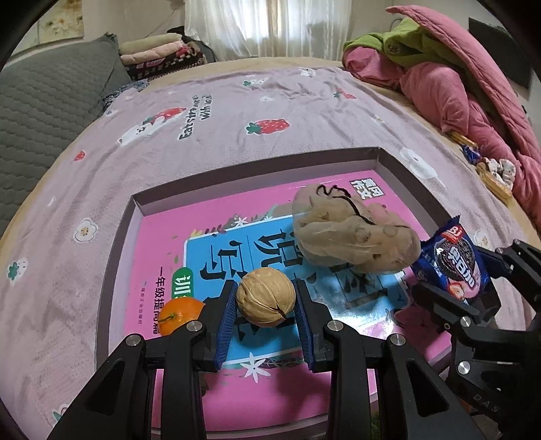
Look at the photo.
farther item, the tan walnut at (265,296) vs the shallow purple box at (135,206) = shallow purple box
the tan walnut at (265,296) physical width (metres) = 0.031
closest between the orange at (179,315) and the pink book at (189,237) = orange
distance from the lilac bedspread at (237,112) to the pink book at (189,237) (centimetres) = 30.1
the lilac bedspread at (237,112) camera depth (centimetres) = 36.5
